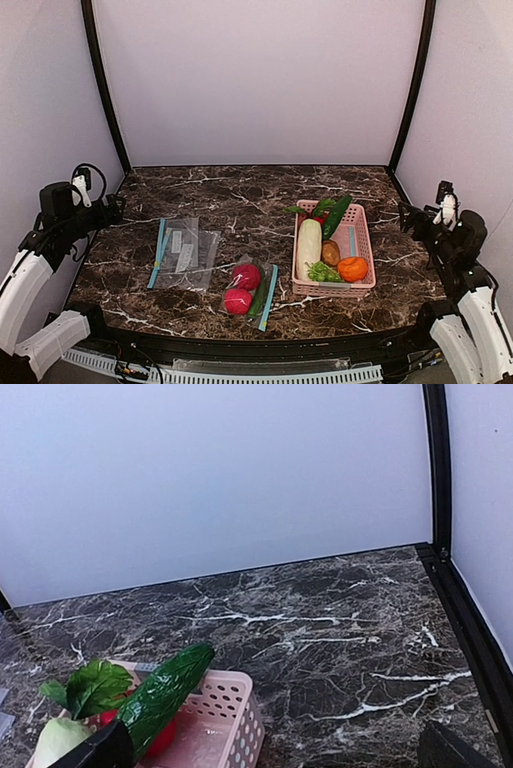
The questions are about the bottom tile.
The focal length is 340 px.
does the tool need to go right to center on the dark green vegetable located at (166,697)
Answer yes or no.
No.
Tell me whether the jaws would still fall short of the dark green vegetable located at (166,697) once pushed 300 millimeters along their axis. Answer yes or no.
No.
